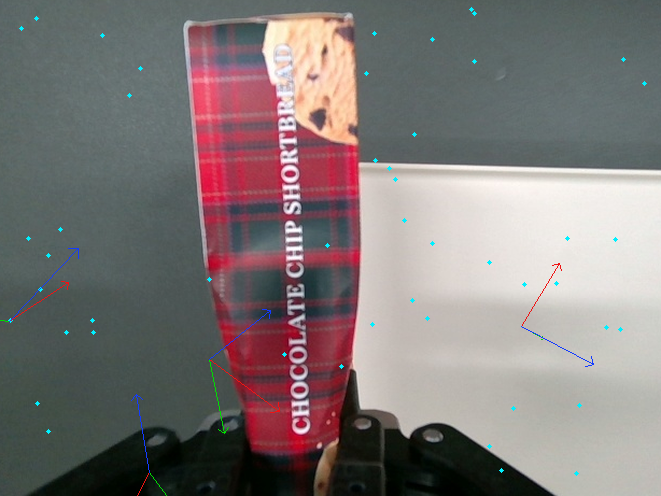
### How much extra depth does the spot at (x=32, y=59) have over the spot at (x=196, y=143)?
17.8 cm

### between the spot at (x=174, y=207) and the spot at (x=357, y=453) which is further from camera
The spot at (x=174, y=207)

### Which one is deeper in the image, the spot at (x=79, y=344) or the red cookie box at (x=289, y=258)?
The spot at (x=79, y=344)

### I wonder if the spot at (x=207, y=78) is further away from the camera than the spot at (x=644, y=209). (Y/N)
N

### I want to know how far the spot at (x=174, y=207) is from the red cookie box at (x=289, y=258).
21.1 cm

